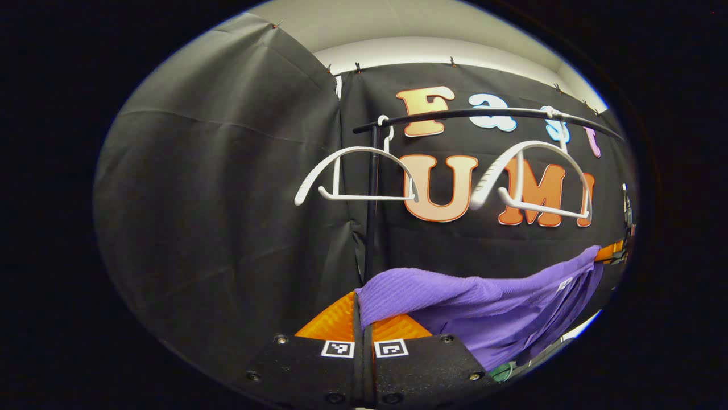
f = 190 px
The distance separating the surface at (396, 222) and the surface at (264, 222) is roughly 22.7 inches.
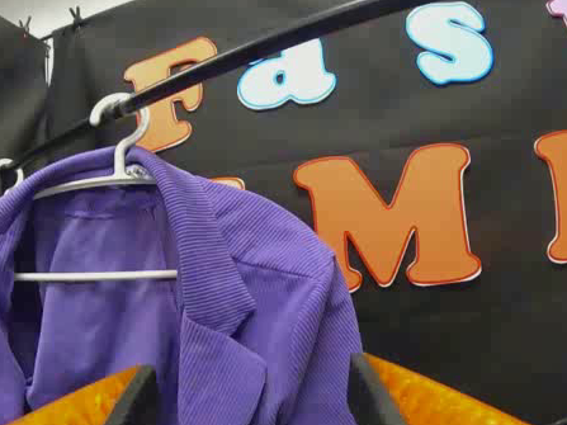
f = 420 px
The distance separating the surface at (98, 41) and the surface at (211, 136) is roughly 24.5 inches.
